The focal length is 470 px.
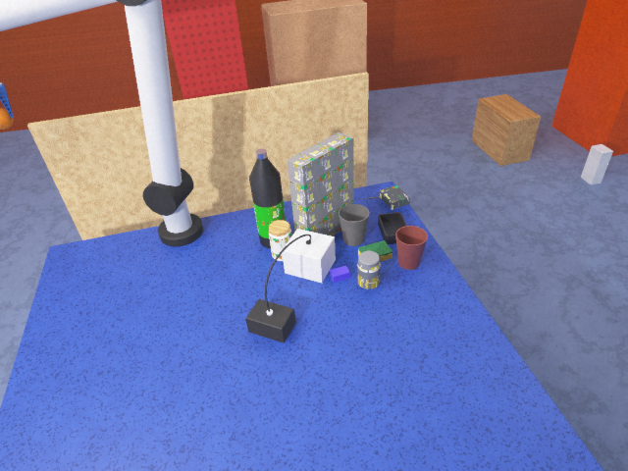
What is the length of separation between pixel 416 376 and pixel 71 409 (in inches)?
30.49

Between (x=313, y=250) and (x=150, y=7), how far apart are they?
0.698m

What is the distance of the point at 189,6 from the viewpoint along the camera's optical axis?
2.085 metres

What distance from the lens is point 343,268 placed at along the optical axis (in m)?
1.301

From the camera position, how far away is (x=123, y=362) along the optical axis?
1.126m

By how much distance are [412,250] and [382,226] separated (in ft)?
0.626

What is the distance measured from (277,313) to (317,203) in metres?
0.350

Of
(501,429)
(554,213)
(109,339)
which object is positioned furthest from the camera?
(554,213)

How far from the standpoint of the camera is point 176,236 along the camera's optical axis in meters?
1.441

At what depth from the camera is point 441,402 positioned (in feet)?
3.266

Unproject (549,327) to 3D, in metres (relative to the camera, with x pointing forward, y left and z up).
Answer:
(1.920, -0.970, -0.379)

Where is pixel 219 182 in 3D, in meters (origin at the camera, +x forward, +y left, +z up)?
(1.850, 0.376, 0.213)

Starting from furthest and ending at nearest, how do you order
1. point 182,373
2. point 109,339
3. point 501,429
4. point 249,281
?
1. point 249,281
2. point 109,339
3. point 182,373
4. point 501,429

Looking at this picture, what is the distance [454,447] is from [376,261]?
18.60 inches

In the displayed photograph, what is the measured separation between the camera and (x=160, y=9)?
3.484 ft

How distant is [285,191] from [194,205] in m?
0.373

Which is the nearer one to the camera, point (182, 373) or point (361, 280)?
point (182, 373)

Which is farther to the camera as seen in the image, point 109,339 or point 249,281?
point 249,281

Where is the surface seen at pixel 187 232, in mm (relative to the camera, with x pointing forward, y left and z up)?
(1457, 395, 11)

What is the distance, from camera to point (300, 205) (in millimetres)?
1306

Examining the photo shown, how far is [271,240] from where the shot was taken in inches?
52.62

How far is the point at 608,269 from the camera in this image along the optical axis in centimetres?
215.7
